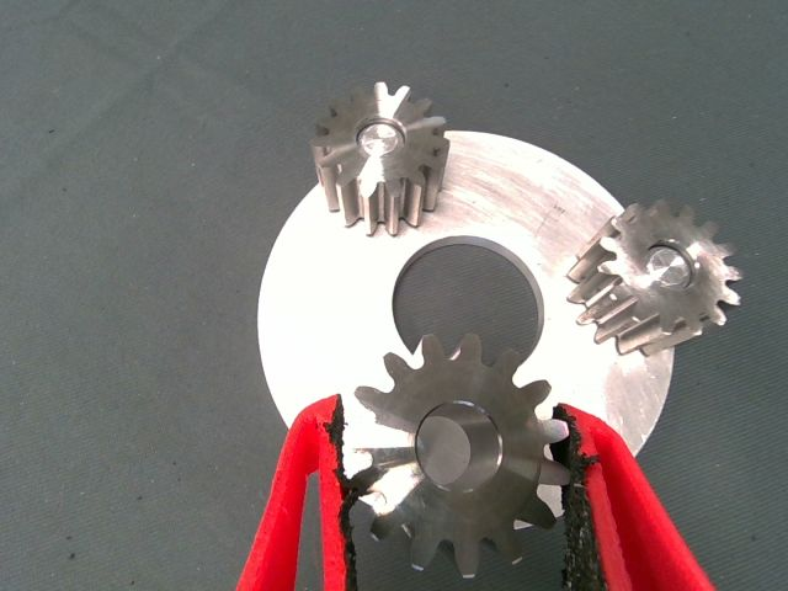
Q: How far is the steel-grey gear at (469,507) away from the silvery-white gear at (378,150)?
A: ~10.4 cm
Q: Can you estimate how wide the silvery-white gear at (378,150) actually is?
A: Approximately 4.0 cm.
